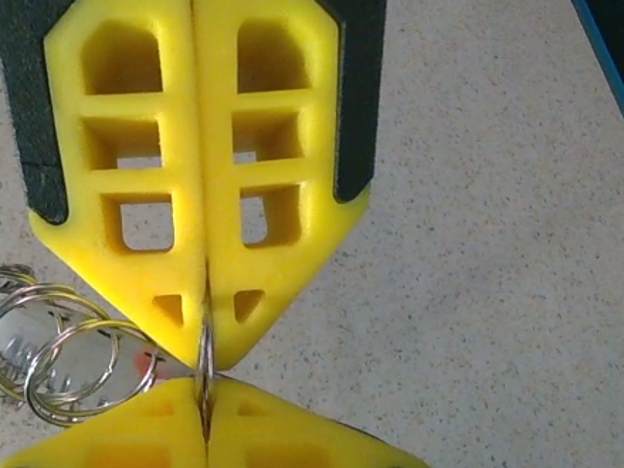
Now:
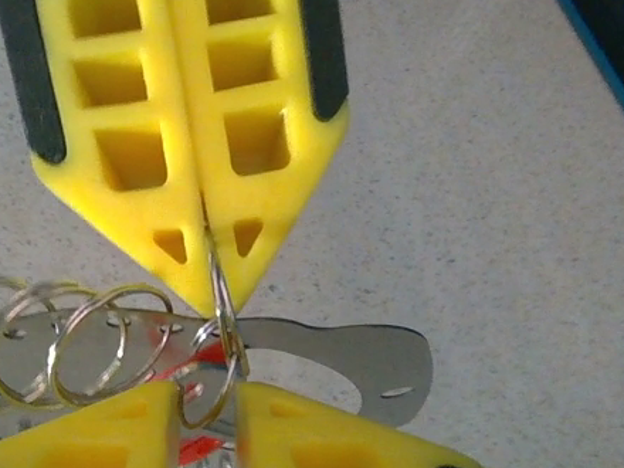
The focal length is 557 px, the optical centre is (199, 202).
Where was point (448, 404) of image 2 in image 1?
[417, 370]
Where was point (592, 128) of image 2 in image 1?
[579, 103]
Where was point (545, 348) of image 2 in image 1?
[514, 319]
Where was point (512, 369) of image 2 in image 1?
[481, 339]
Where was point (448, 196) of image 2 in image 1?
[433, 163]
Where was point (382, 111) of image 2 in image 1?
hidden
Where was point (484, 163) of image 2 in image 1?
[471, 132]
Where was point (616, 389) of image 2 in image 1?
[576, 362]
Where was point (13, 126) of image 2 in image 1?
out of view
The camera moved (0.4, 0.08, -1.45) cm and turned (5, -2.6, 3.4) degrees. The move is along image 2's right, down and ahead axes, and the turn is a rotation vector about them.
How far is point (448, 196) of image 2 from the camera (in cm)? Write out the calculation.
Match in image 1: (433, 163)
Lens distortion: small
Without the rotation = (433, 163) rotated by (-5, 2.6, -3.4) degrees = (461, 197)
Shift in x = 461 − 448 = 13 px
Pixels from centre = 461 − 199 = 262 px
Depth = (focal length × move right − pixels from centre × move ahead) / shift = (557 × 0.4 − 262 × (-1.45)) / 13 = (222.8 − (-379.9)) / 13 = 602.7 / 13 = 46.4 cm
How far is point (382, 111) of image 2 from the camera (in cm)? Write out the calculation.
Match in image 1: hidden, so can't triangulate
Estimated depth ≈ 51.3 cm
